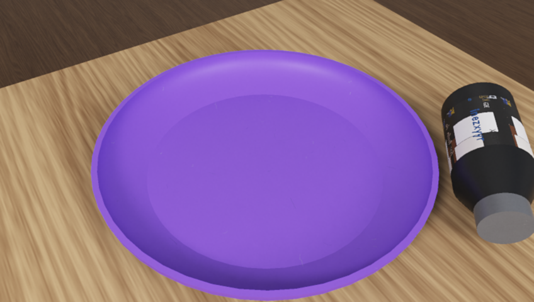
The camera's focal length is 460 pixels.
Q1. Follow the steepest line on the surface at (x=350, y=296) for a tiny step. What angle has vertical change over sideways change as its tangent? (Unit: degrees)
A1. 0 deg

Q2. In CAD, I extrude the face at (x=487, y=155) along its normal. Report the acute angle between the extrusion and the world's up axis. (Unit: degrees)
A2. 29 deg

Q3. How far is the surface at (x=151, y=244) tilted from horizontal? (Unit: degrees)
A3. 33 deg

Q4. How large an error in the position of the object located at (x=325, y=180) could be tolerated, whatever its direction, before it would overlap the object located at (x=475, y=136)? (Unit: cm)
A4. 1.0 cm

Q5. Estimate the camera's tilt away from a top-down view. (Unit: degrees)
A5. 45 deg

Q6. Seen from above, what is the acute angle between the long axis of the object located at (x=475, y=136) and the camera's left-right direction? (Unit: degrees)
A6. 80 deg

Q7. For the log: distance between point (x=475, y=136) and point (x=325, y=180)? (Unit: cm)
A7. 9.6 cm

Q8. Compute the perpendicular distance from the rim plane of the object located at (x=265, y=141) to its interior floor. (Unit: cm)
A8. 2.3 cm

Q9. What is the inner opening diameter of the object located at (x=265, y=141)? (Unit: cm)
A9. 21.1 cm

